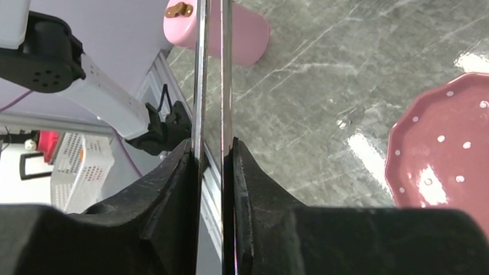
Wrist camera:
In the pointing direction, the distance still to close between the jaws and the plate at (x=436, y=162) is 11 centimeters.
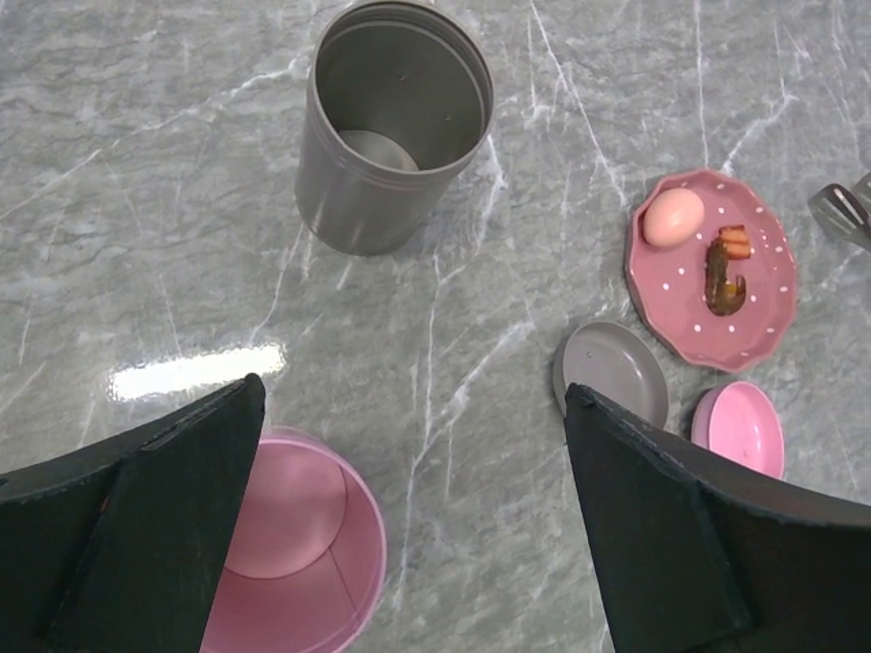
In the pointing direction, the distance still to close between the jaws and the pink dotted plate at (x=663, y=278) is 28 centimeters.
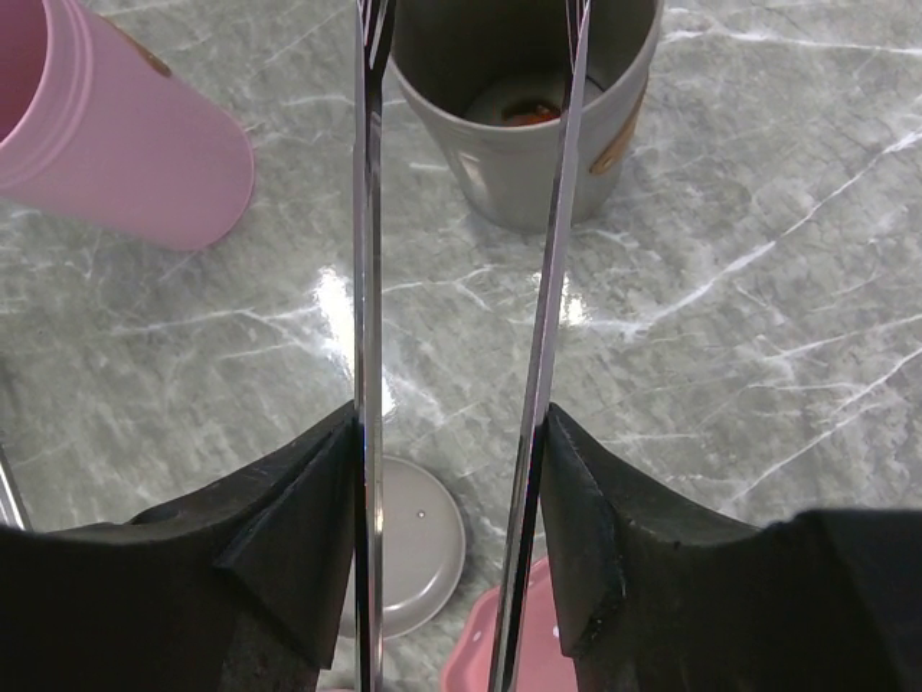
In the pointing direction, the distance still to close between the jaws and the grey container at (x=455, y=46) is 22 centimeters.
